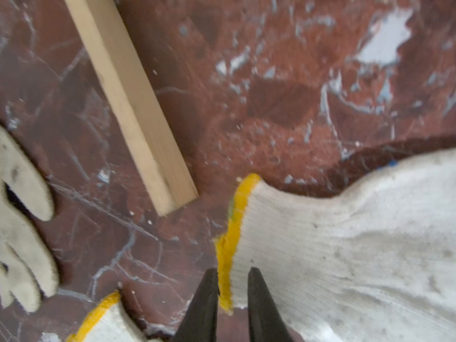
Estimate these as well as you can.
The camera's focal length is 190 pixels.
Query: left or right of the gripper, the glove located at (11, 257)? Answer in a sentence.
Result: For alignment with the glove located at (11, 257), the direction of travel is left.
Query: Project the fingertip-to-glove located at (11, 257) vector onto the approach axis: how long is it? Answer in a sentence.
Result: To be level with the glove located at (11, 257), the gripper must still advance 6.2 cm.
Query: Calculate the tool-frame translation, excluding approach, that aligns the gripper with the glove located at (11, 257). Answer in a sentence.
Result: To center the glove located at (11, 257) on the tool axis, the gripper moves 20.4 cm to the left and 5.9 cm down.
